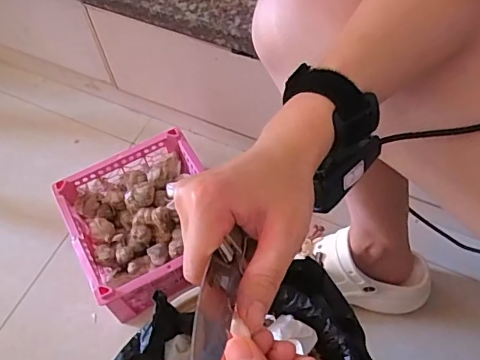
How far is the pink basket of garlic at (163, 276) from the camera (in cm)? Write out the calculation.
Opposite edges: (114, 154), (179, 295)
True size ≈ 24.4 cm
Size in pixels = √((179 - 114)² + (295 - 154)²) = 155 px
Focal length ≈ 470 px
Depth = focal length · true size / size in pixels = 470 · 24.4 / 155 = 74.0 cm
